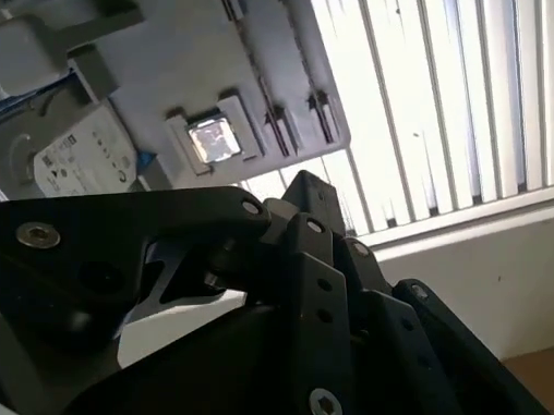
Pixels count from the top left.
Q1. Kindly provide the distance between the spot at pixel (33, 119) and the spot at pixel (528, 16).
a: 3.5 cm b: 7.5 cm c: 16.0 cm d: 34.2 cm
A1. d: 34.2 cm

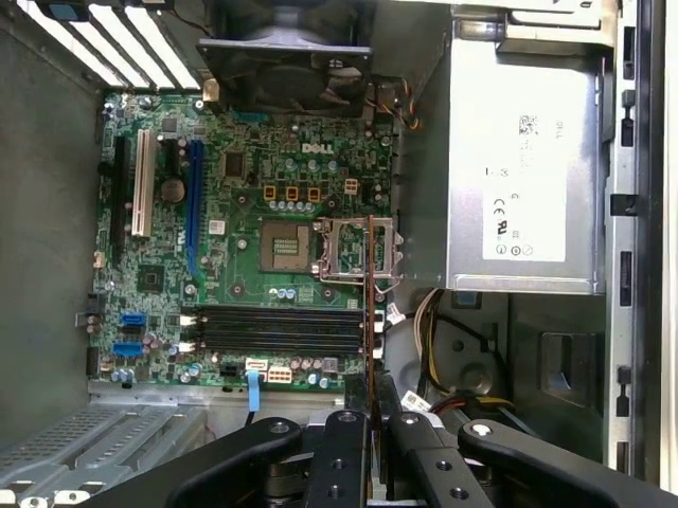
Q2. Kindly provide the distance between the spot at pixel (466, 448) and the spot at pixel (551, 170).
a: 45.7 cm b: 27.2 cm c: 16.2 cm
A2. c: 16.2 cm

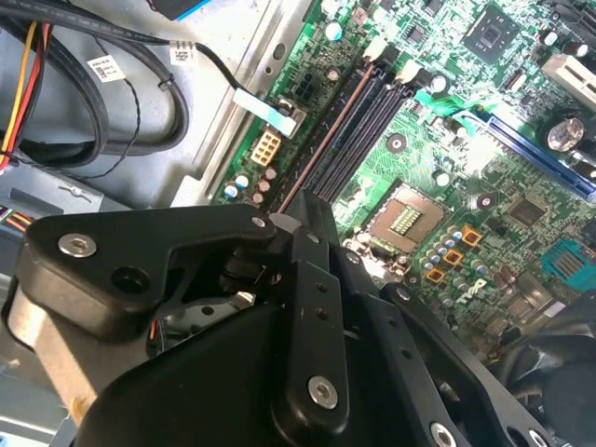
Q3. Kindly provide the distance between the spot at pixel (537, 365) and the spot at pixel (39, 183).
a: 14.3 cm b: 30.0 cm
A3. b: 30.0 cm

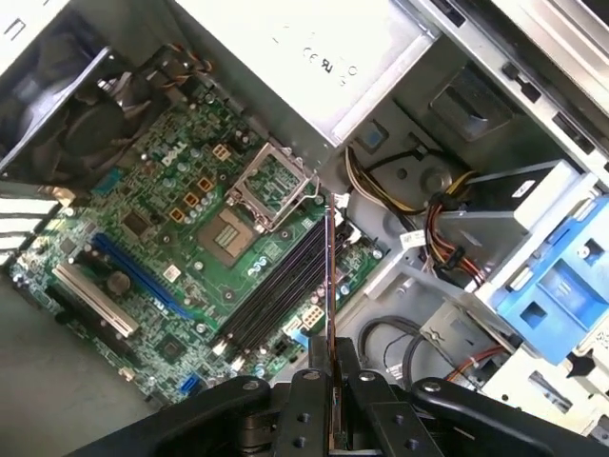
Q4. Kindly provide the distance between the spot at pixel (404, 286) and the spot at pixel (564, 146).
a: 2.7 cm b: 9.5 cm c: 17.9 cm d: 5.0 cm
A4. c: 17.9 cm

